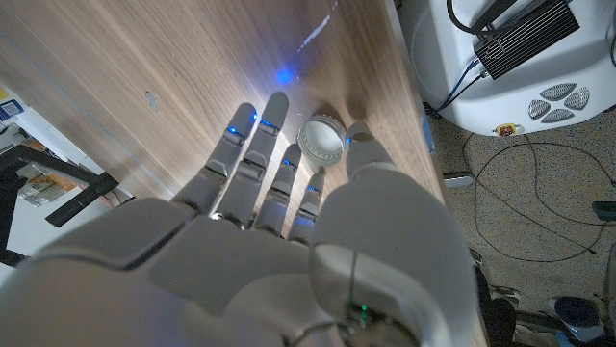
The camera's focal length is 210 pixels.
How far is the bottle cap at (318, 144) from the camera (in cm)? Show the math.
Real size ≈ 4.0 cm
Opposite edges: (307, 157), (340, 123)
Size in pixels = √((340 - 307)² + (157 - 123)²) = 47 px
Distance = focal length · real size / size in pixels = 210 · 4.0 / 47 = 17.9 cm
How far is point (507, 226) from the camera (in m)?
1.135
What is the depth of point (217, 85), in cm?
19.3
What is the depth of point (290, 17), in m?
0.131
